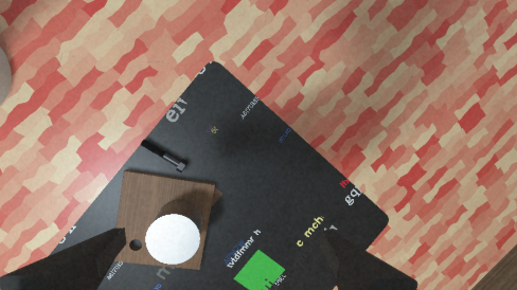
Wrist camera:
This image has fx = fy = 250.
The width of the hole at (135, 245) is 1.3 centimeters.
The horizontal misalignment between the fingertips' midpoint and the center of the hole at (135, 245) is 11.0 centimeters.
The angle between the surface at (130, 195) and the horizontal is 0 deg.
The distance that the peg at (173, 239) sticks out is 5.0 centimeters.
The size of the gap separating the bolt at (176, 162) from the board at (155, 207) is 0.7 centimeters.
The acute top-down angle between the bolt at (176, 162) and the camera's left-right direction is 34 deg.
